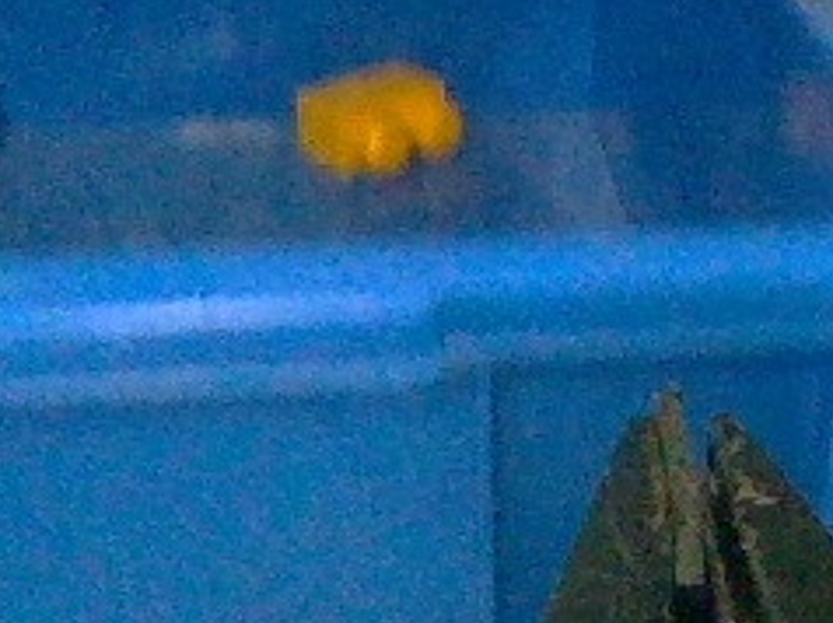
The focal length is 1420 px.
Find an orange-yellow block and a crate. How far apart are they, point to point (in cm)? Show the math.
Orange-yellow block: at (379, 117), depth ~ 65.9 cm
Crate: at (1, 509), depth ~ 24.7 cm
Gap in the image plane ~ 8.3 cm
Depth gap = 65.9 - 24.7 = 41.2 cm
Total distance = sqrt(gap in the image plane**2 + depth gap**2) = sqrt(8.3**2 + 41.2**2) = 42.0 cm
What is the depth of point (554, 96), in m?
0.730
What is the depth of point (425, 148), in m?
0.672
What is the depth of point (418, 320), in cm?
23.1
